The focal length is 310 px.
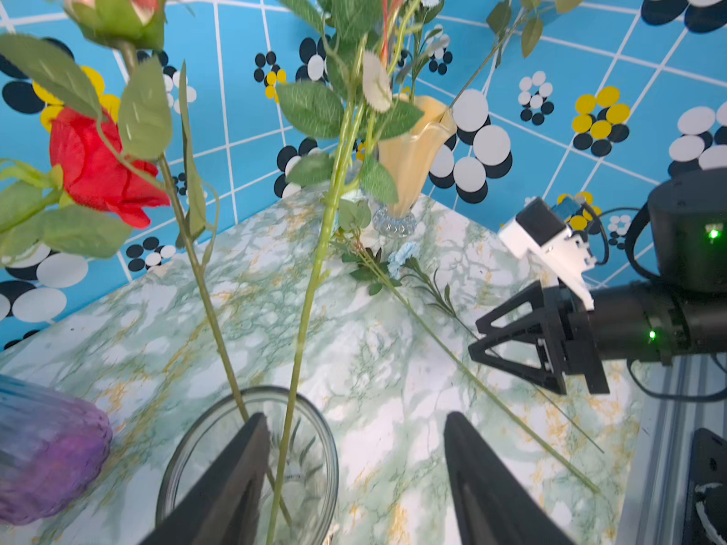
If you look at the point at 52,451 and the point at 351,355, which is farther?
the point at 351,355

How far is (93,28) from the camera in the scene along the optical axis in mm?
131

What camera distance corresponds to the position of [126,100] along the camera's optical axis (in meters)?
0.134

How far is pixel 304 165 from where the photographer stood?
0.164 m

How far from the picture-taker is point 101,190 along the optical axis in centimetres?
18.6

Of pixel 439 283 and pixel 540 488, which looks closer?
pixel 540 488

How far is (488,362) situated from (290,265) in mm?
378

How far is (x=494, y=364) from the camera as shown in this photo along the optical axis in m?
0.293

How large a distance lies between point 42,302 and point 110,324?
0.092 meters

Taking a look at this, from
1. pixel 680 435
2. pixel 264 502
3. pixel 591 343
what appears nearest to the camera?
pixel 264 502

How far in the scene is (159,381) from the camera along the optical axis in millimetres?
413

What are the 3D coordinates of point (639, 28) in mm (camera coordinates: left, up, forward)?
(-389, 325, 430)

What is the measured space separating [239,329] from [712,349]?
1.656 ft

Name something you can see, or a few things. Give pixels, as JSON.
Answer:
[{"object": "blue flower stem", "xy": [301, 339]}]

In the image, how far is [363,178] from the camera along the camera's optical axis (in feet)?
0.557

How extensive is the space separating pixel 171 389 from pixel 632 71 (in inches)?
31.06

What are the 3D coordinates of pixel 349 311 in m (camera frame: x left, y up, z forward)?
(0.024, -0.059, 0.510)

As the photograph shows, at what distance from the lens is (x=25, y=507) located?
0.953ft
